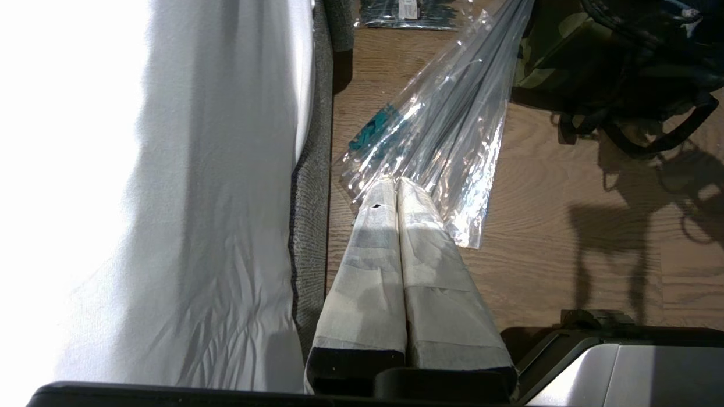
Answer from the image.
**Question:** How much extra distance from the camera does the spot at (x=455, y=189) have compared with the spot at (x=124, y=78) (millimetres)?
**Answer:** about 527mm

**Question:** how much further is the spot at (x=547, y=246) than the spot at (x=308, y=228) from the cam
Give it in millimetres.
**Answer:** about 282mm

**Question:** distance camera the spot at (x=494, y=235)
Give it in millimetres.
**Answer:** about 677mm

